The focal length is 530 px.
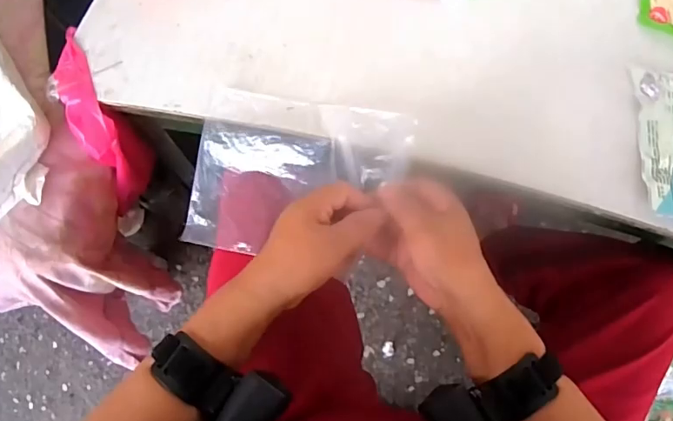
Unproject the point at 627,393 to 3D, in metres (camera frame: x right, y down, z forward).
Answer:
(0.277, 0.169, 0.431)

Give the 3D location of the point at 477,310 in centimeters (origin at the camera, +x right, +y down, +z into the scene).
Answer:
(9.7, 6.8, 35.3)

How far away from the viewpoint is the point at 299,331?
1.458ft

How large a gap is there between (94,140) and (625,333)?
548 millimetres

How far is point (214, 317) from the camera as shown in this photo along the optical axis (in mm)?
339

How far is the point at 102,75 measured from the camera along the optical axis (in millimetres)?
493

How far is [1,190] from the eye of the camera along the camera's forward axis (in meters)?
0.489

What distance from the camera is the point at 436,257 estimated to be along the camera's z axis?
1.196 ft

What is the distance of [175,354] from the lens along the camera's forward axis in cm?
32.6

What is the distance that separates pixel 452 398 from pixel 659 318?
249mm

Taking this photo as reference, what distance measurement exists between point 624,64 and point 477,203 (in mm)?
419

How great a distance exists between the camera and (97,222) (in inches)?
22.34

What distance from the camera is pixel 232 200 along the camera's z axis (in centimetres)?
47.5

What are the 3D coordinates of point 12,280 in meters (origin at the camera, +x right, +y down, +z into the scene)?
(-0.361, 0.063, 0.508)

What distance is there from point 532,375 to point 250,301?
19.6 cm

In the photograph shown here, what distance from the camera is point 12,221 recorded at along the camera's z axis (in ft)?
1.642

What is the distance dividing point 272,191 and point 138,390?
0.207 metres
